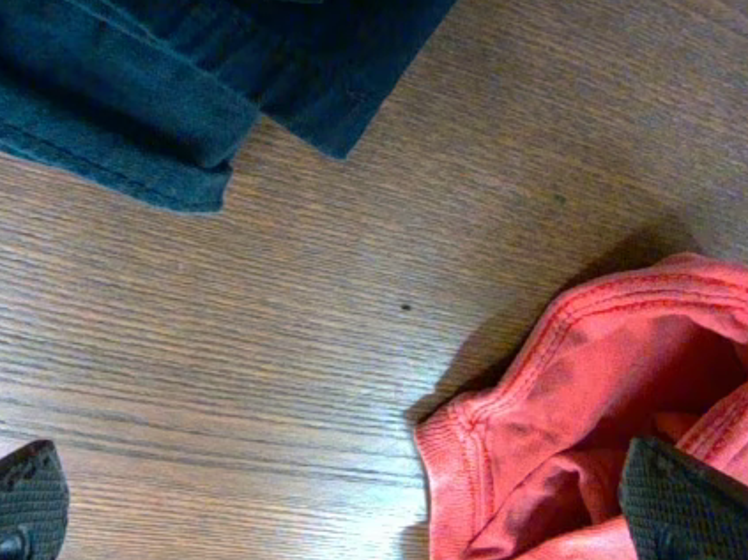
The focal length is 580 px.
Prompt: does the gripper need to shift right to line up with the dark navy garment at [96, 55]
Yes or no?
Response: No

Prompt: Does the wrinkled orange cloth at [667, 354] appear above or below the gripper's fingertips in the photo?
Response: The wrinkled orange cloth at [667, 354] appears above the gripper's fingertips in the photo.

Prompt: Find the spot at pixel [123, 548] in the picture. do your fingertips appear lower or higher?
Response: In the picture, the fingertips appear higher than the spot at pixel [123, 548].

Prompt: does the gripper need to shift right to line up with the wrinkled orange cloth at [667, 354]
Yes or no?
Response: Yes

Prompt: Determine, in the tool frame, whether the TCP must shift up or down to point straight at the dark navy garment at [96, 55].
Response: You'd move up.

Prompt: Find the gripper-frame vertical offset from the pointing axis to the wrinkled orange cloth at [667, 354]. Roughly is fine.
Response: You'd move 3 cm down.

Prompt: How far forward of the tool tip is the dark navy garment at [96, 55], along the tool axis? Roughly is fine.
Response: Roughly 4 cm ahead of the tips.

